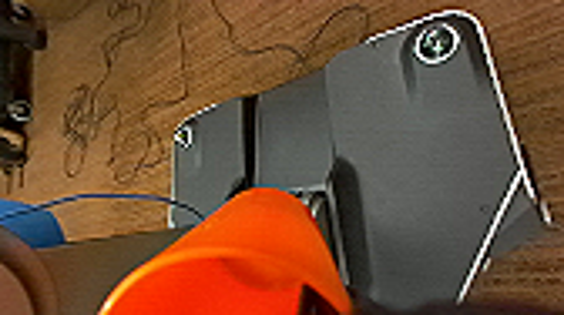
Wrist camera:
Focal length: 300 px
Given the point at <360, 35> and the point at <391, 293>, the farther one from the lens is the point at <360, 35>.
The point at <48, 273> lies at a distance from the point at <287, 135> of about 45.1 centimeters.
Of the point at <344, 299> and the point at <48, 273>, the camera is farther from the point at <48, 273>.
